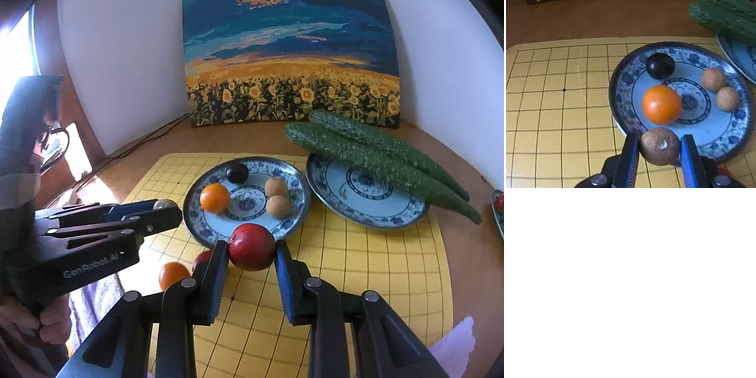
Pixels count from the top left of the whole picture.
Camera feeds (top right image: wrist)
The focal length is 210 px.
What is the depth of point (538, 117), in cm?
17.4
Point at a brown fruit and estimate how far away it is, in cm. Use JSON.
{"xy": [660, 147], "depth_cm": 11.1}
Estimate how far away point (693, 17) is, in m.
0.25
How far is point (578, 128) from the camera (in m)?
0.17
